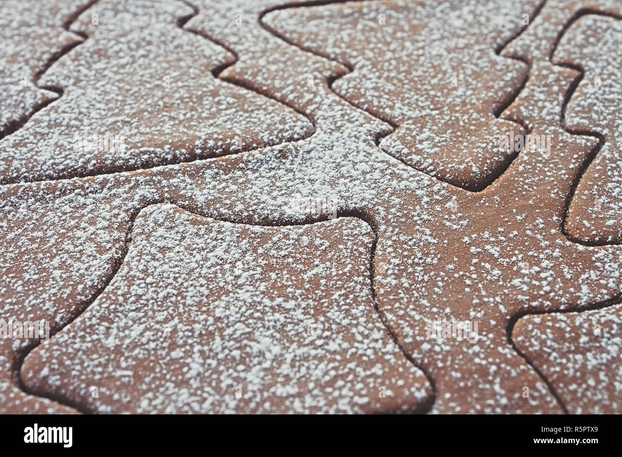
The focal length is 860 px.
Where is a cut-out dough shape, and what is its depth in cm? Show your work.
Location: (233, 326)
Edge pixels: (25, 361), (379, 320)
Span in pixels = sqrt((379 - 25)^2 + (361 - 320)^2) = 356 px
Physical span: about 4.8 cm
Depth = focal length * physical span / span in pixels = 860 * 4.8 / 356 = 11.6 cm
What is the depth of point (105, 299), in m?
0.119
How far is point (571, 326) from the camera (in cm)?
11.4
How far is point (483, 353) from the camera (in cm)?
11.2
